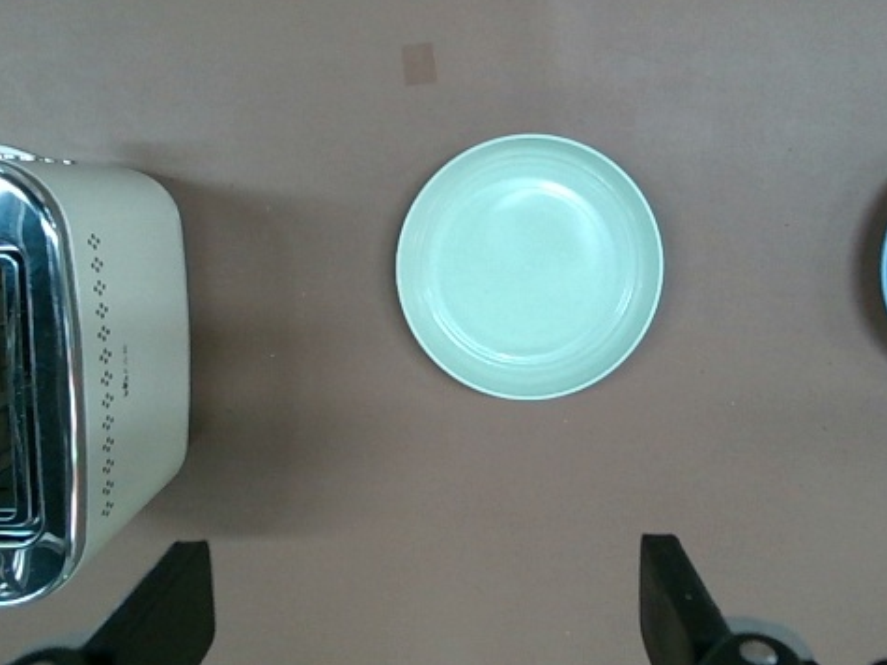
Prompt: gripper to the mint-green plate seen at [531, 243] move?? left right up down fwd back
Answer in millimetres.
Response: Right by 51 millimetres, up by 56 millimetres, forward by 396 millimetres

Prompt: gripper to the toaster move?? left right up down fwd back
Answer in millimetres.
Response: Left by 220 millimetres, up by 38 millimetres, forward by 212 millimetres

